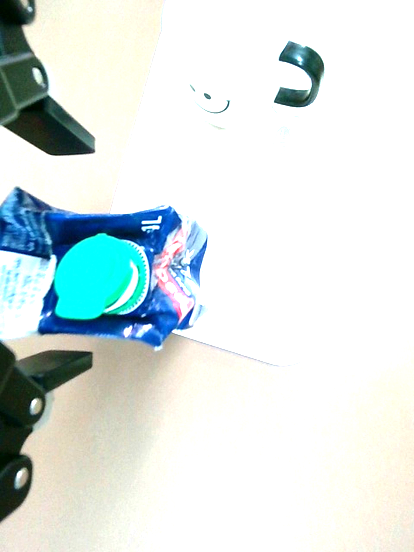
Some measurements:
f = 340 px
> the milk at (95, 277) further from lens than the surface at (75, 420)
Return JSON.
{"estimate": false}
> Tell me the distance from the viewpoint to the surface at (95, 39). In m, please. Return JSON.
{"estimate_m": 0.348}
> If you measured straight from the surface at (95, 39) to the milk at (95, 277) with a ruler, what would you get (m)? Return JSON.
{"estimate_m": 0.322}
